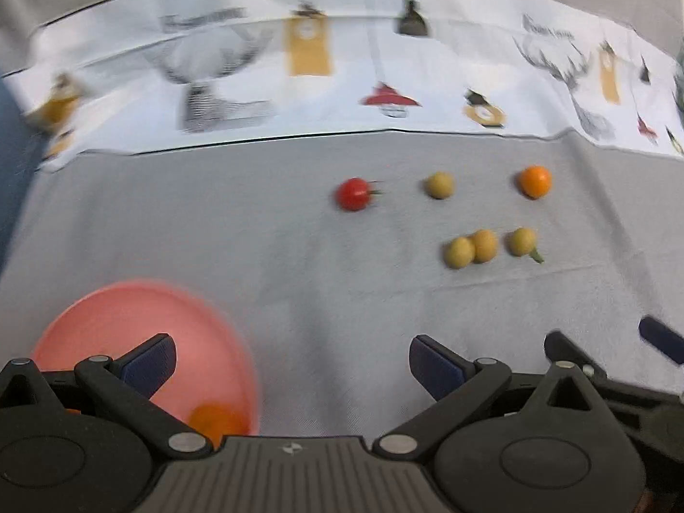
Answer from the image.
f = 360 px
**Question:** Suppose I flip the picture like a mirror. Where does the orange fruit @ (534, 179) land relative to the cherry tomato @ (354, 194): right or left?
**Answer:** Left

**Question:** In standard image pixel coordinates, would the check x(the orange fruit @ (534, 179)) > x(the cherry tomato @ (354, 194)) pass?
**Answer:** Yes

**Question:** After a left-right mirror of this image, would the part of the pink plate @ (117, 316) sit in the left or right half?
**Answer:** Right

